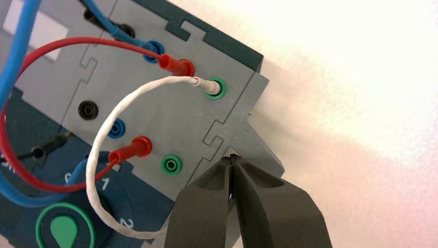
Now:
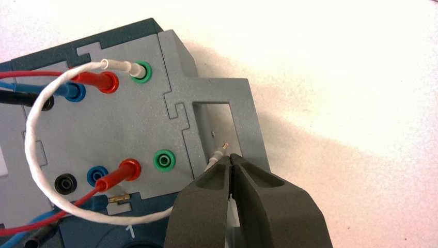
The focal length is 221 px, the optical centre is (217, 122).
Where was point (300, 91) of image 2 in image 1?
out of view
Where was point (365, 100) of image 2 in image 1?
out of view
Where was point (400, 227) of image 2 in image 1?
out of view
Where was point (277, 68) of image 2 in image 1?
[421, 14]
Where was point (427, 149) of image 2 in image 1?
out of view
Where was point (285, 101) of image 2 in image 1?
[424, 53]
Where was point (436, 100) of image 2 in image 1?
out of view
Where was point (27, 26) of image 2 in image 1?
out of view
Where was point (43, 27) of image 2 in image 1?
out of view
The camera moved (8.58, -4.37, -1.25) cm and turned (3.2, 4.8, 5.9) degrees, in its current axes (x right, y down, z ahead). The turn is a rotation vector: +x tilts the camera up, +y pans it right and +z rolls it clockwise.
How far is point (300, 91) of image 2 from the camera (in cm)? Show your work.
Match in image 1: out of view, so can't triangulate
Depth ≈ 21.2 cm
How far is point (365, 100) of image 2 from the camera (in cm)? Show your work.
Match in image 1: out of view, so can't triangulate
Depth ≈ 20.8 cm
